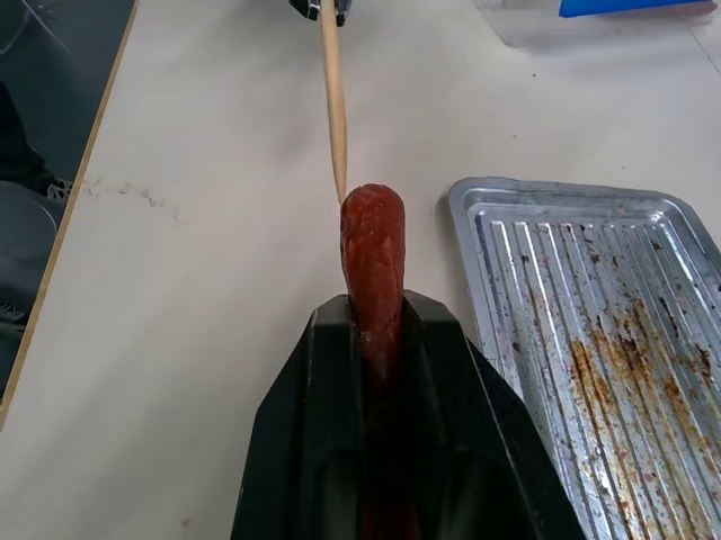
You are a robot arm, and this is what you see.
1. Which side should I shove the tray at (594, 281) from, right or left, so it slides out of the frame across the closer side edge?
left
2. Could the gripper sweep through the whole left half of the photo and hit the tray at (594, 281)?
no
